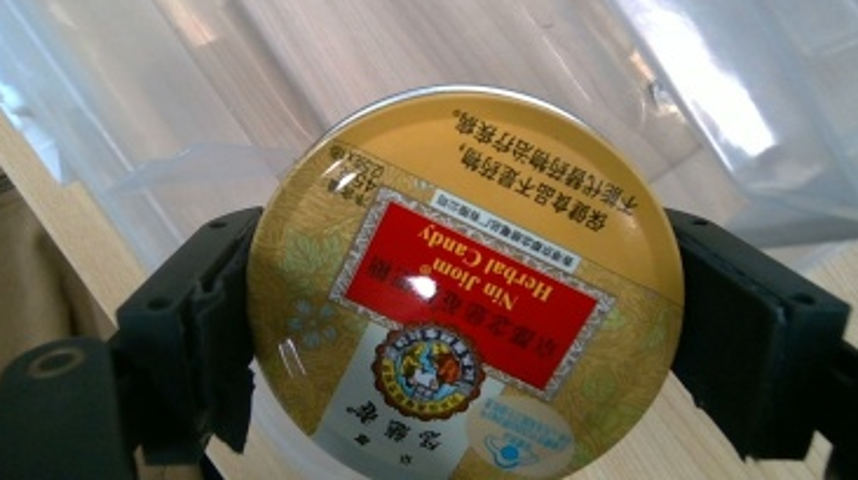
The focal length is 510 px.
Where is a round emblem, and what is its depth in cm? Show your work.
Pixel: (427, 366)
Edge pixels: (377, 378), (479, 365)
Size in the image = sqrt((479 - 377)^2 + (378 - 365)^2) = 103 px
Actual size ≈ 1.5 cm
Distance from the camera = focal length * actual size / size in the image = 510 * 1.5 / 103 = 7.4 cm
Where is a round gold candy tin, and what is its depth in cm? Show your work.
Pixel: (467, 282)
Edge pixels: (249, 282), (681, 282)
Size in the image = 681 - 249 = 432 px
Actual size ≈ 6.1 cm
Distance from the camera = focal length * actual size / size in the image = 510 * 6.1 / 432 = 7.2 cm
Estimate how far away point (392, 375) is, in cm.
7.4
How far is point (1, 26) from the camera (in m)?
0.121
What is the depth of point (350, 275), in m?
0.072
